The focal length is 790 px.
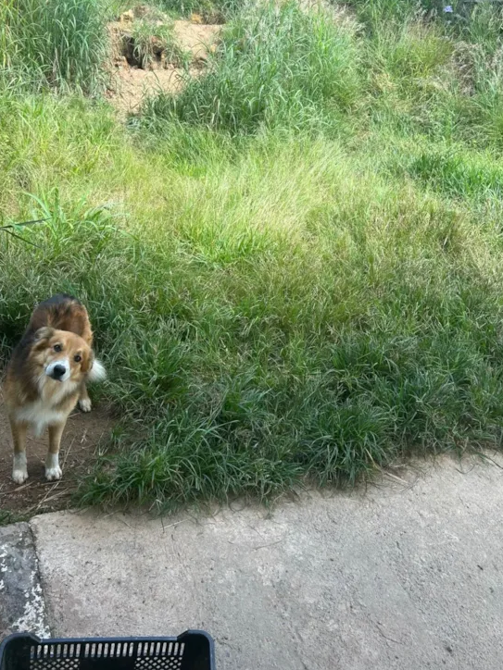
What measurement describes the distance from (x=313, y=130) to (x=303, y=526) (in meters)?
4.07

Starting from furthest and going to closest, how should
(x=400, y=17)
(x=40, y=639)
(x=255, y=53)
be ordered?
1. (x=400, y=17)
2. (x=255, y=53)
3. (x=40, y=639)

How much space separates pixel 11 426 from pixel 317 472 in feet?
4.44

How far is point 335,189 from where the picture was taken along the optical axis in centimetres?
570

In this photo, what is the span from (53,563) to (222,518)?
71 centimetres

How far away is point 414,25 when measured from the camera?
821 cm

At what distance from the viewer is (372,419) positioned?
12.3 feet

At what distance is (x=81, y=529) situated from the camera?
3.15 meters

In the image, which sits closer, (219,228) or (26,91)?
(219,228)

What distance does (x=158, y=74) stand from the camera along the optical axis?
701 cm

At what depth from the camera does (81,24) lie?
6376 mm

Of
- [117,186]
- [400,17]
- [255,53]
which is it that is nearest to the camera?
[117,186]

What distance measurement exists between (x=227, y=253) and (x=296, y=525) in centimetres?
200

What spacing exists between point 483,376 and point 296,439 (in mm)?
1177

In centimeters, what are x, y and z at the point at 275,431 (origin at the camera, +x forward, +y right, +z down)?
(366, 11, 45)

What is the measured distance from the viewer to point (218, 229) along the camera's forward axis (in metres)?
4.96

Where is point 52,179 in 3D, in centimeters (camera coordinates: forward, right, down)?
(516, -131, -102)

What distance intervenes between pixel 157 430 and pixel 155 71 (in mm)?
4436

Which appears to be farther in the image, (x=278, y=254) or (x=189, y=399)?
(x=278, y=254)

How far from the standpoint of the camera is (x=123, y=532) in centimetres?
317

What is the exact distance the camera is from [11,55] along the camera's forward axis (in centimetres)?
615

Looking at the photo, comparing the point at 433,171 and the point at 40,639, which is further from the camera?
the point at 433,171

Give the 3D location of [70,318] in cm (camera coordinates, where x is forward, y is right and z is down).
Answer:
(349, -80, -7)
